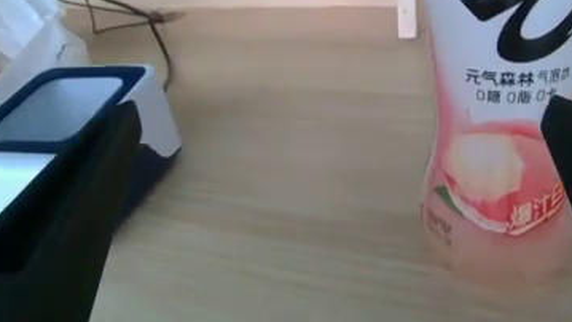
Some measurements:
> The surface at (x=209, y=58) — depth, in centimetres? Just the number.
52.8
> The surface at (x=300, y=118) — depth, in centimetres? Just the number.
38.9
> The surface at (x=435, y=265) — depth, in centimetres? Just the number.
24.5
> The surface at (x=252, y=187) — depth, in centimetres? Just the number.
32.6
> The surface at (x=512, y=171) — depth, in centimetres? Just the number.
19.4
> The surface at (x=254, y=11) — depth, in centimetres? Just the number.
62.2
